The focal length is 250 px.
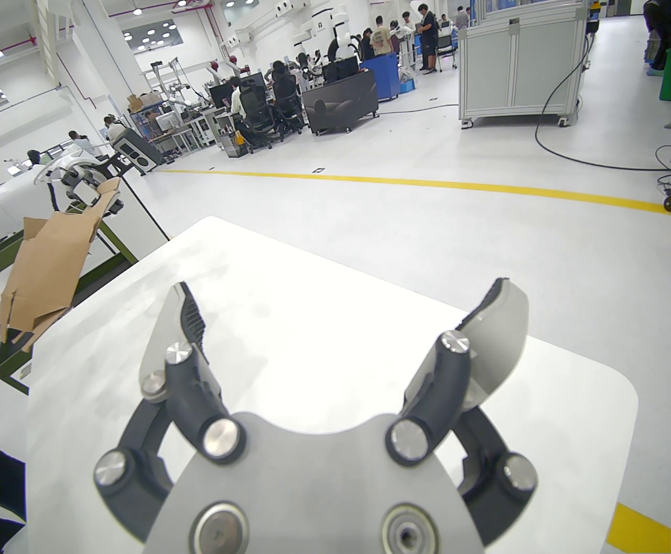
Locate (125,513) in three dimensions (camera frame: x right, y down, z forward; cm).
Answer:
(-4.6, 5.5, 4.7)

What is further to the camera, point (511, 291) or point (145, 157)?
point (145, 157)

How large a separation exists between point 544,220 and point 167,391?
5.493 ft

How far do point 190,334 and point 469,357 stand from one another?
9.5cm

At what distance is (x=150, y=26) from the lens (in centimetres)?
467.3

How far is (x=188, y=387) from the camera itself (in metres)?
0.066

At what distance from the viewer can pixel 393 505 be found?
45 mm

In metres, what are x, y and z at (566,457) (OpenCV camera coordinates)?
(0.202, 0.168, 0.189)

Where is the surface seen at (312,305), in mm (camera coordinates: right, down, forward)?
(-33, 68, 410)

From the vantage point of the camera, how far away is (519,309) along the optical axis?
77 millimetres

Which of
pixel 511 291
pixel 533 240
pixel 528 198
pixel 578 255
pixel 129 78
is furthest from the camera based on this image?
pixel 129 78

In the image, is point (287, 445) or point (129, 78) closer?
point (287, 445)

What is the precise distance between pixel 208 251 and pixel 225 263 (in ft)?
0.346

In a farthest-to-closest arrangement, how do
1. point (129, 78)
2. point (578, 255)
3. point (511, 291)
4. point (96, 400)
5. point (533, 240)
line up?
1. point (129, 78)
2. point (533, 240)
3. point (578, 255)
4. point (96, 400)
5. point (511, 291)

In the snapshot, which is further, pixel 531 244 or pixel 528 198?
pixel 528 198

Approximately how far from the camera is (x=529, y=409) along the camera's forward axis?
8.86 inches

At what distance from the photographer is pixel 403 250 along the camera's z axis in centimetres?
133.5

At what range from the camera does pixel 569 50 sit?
5.093 ft

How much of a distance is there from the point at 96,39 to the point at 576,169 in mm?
6681

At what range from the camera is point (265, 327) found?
404 mm

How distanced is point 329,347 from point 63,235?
382 millimetres

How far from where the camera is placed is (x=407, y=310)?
1.154 feet

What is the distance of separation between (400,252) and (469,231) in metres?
0.396
